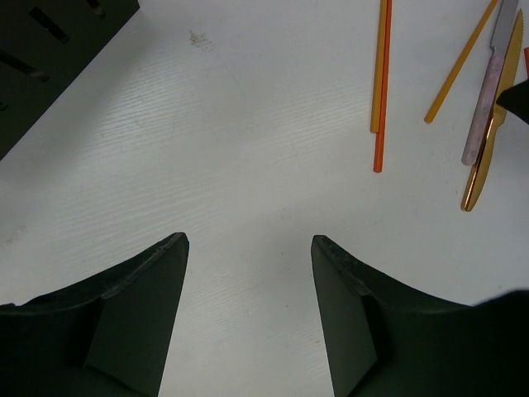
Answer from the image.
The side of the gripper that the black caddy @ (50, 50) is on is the left.
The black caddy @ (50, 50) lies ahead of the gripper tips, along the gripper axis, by 12.9 cm.
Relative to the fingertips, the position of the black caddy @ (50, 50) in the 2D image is higher.
